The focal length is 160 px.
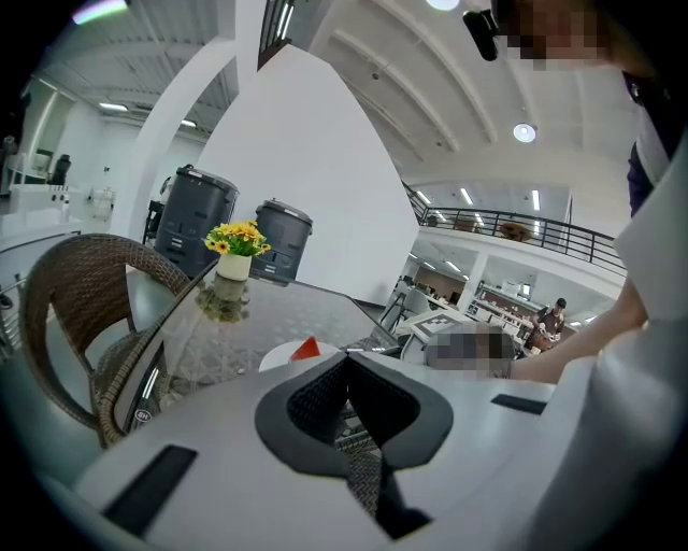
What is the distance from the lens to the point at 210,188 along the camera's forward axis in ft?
3.095

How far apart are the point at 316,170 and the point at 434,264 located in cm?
578.3

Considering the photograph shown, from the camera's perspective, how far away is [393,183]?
257.8 centimetres

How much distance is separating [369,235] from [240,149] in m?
2.211

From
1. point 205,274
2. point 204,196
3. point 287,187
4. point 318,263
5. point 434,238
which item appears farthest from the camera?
point 434,238

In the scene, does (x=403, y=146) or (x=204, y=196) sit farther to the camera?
(x=403, y=146)

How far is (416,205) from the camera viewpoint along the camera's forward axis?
5149 mm

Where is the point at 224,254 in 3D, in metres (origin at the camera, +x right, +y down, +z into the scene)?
(-0.343, -0.057, 0.393)

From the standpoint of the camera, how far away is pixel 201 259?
3.573 feet

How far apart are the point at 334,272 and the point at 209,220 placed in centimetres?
187.6

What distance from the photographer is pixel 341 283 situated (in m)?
2.757

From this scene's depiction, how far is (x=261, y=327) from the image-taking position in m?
0.300

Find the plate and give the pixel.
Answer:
(281, 357)

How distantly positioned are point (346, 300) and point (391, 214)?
2510 millimetres

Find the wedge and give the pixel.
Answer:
[307, 349]

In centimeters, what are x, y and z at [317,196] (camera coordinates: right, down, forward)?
(-38.8, -106.5, 206.3)

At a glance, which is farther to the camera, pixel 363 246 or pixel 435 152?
pixel 435 152

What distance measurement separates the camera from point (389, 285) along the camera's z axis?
3.371 metres

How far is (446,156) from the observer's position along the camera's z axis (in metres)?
4.553
